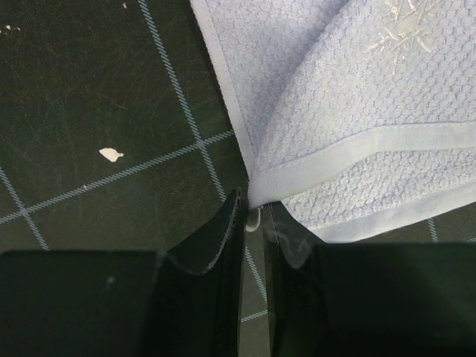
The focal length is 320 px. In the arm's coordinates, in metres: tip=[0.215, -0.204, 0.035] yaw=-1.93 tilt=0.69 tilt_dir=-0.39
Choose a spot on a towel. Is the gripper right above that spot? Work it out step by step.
Towel: at (364, 75)
Going straight down, the gripper lands at: (252, 187)
Error right in the image ≈ 0.053 m
Error up in the image ≈ 0.058 m
Image right, in the arm's axes = (cos(yaw), sin(yaw)) = (cos(-1.93), sin(-1.93)) = (-0.352, -0.936)
Image up, in the arm's axes = (-sin(yaw), cos(yaw)) = (0.936, -0.352)
Move = error right * image right + error up * image up = 0.053 * (-0.352, -0.936) + 0.058 * (0.936, -0.352) = (0.036, -0.070) m
Target = tip + move = (0.215, -0.204) + (0.036, -0.070) = (0.251, -0.274) m
Distance to move = sqrt(0.036^2 + (-0.070)^2) = 0.079 m
Lined up (within 0.02 m)? 0.079 >= 0.02, so no
